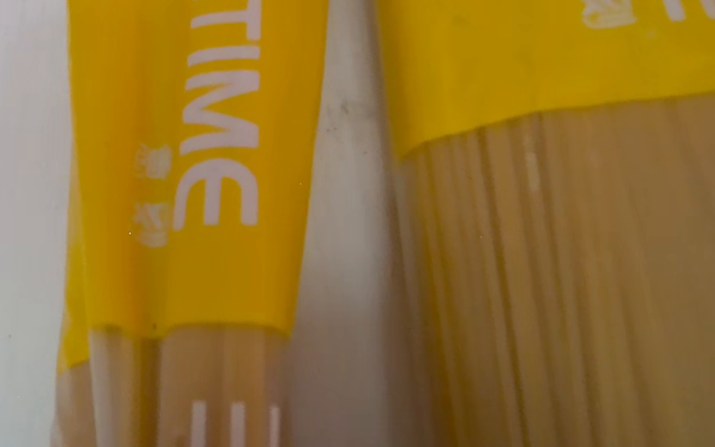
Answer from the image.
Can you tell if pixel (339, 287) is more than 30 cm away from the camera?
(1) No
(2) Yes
1
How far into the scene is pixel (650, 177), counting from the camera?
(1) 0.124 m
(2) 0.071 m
1
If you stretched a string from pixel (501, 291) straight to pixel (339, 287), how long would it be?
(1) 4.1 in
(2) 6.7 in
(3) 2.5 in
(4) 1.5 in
4
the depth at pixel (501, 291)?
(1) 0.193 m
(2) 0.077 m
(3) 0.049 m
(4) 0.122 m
4
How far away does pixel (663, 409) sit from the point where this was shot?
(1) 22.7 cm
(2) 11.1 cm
2
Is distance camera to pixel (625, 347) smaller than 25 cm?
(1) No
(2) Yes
2
